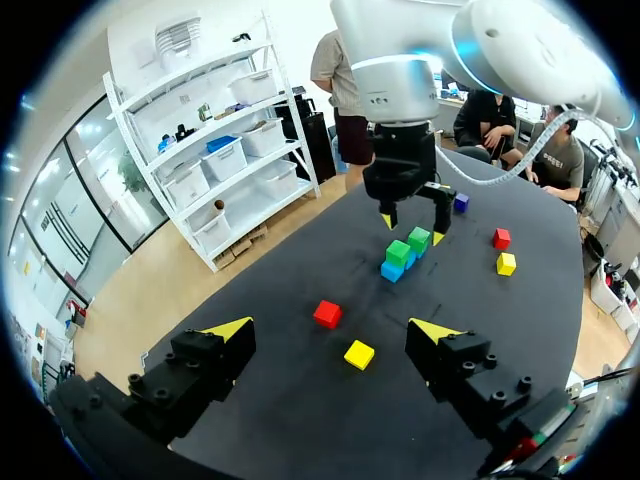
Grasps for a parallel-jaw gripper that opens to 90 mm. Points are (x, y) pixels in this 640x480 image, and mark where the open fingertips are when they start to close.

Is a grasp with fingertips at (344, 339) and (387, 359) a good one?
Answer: Yes

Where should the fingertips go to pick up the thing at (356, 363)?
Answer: [[345, 348], [375, 366]]

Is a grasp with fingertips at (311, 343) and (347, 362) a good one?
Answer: No

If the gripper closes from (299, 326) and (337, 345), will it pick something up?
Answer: No

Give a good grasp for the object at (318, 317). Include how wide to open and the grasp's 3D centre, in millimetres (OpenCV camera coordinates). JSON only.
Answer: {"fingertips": [[311, 309], [348, 326]], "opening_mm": 70, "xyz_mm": [-1, 117, 322]}

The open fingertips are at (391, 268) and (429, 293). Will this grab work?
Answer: No

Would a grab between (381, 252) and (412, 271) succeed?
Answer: Yes

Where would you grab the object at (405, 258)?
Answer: [[383, 255], [408, 271]]

